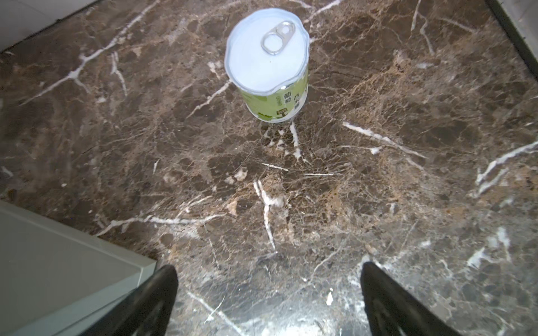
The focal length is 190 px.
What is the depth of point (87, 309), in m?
0.147
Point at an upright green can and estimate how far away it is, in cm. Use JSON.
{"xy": [267, 58], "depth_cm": 16.1}
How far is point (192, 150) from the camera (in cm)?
22.7
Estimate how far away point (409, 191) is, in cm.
18.5
